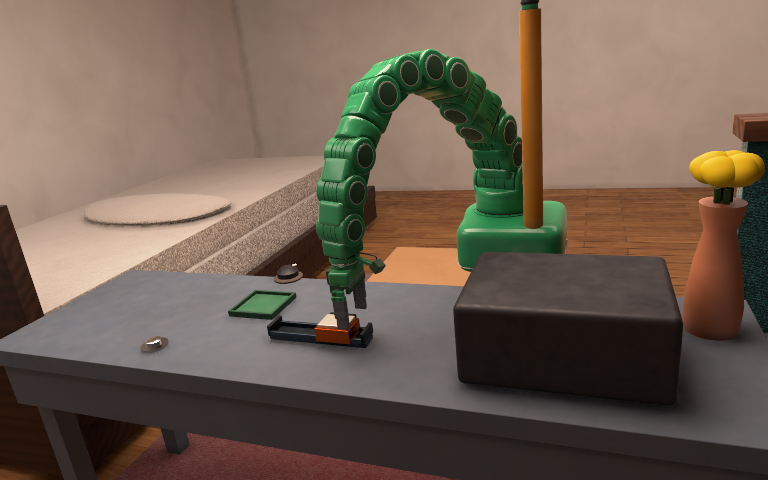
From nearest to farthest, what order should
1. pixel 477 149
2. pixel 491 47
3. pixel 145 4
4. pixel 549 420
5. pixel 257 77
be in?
1. pixel 549 420
2. pixel 477 149
3. pixel 145 4
4. pixel 491 47
5. pixel 257 77

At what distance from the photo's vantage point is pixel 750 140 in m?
1.35

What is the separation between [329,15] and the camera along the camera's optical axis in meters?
5.18

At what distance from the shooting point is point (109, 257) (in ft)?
7.94

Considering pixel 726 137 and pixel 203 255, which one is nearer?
pixel 203 255

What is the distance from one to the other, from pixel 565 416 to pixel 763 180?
882mm

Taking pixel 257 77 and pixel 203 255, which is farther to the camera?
pixel 257 77

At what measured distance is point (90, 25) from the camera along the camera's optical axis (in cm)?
393.2

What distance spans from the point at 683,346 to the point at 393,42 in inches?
173.88

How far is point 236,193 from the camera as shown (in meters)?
3.33

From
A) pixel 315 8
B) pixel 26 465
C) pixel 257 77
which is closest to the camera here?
pixel 26 465

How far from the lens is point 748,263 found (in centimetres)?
148.4

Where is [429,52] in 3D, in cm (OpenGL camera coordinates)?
(10.6, 43.6, -129.4)

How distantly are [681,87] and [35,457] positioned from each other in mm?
4787

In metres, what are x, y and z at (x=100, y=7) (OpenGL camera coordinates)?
(-2.042, 1.675, -4.008)

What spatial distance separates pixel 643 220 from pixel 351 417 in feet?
11.43

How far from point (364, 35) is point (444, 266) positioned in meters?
3.34

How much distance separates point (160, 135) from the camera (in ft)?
15.04

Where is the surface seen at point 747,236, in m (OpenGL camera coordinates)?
(0.955, 0.009, -1.462)

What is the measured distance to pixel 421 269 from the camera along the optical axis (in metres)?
2.50

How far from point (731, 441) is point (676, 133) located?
4.24m

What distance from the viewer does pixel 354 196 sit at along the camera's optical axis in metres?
1.19

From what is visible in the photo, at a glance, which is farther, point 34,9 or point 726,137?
point 726,137
